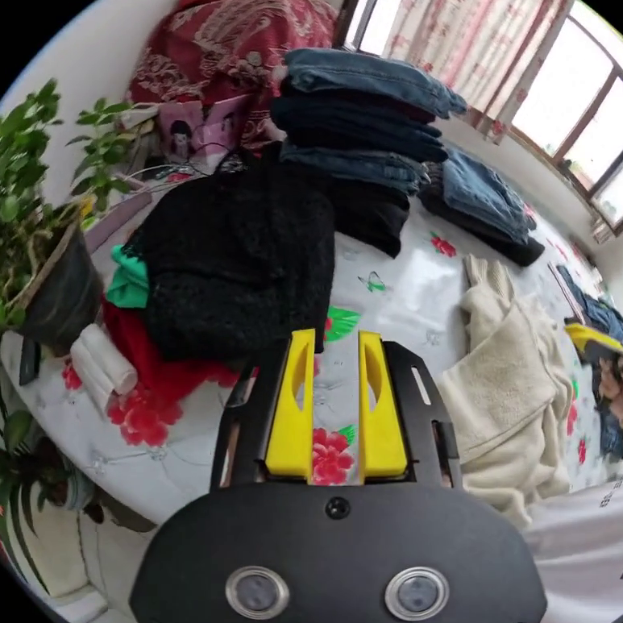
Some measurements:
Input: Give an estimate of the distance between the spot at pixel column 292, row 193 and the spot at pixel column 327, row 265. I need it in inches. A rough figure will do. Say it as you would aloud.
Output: five inches
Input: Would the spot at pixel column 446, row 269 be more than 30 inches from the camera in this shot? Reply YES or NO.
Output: NO
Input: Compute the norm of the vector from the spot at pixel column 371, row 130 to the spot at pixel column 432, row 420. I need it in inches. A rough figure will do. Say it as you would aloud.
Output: eighteen inches
